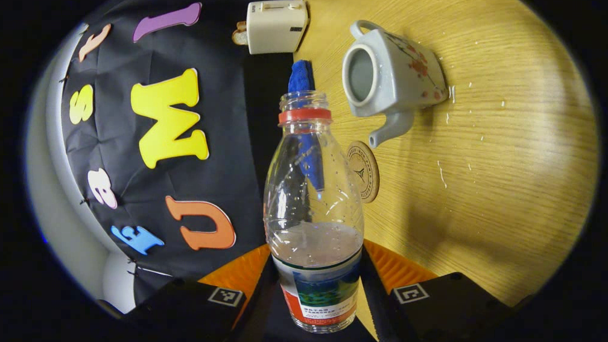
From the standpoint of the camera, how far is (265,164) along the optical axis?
25.42 inches

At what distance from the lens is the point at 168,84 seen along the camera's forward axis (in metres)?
0.486

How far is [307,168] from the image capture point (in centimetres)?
9.2

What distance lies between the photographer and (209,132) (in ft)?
1.914

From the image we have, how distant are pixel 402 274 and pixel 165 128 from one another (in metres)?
0.762

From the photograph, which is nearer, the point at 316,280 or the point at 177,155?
the point at 316,280

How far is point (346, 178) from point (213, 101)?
614 millimetres

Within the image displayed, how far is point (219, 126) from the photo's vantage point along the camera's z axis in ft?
1.910

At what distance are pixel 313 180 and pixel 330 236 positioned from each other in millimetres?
34

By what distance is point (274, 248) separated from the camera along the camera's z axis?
99mm

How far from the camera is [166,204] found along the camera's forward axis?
0.658 m

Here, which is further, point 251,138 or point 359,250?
point 251,138

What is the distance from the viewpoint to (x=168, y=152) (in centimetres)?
58.2

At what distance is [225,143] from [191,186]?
0.243 metres

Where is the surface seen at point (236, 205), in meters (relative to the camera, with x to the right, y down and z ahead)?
(-0.257, 0.148, 0.680)

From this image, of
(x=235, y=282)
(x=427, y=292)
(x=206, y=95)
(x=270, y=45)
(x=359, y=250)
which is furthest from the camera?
(x=206, y=95)

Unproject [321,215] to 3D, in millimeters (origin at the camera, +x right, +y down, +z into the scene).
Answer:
(8, 25, 93)

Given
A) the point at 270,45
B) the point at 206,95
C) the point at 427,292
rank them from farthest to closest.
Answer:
the point at 206,95 > the point at 270,45 > the point at 427,292

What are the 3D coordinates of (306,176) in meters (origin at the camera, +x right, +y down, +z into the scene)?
(0.001, 0.003, 0.092)

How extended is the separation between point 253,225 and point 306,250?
68.4 centimetres

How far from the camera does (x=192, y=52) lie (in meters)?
0.454

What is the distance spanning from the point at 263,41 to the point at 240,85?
203 millimetres

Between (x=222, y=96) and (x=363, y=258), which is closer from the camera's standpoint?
(x=363, y=258)
